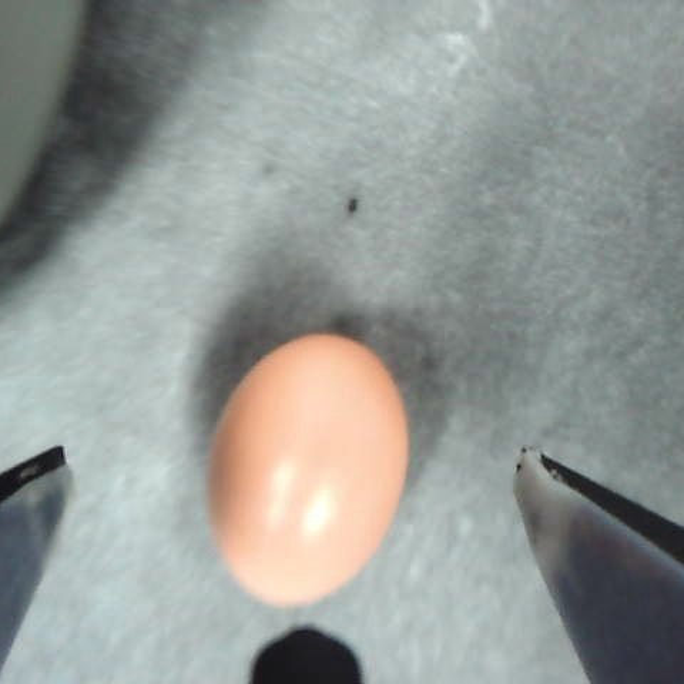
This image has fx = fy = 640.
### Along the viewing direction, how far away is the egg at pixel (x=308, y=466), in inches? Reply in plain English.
5.3 inches from the camera.

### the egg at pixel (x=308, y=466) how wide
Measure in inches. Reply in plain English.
Probably around 1.7 inches.

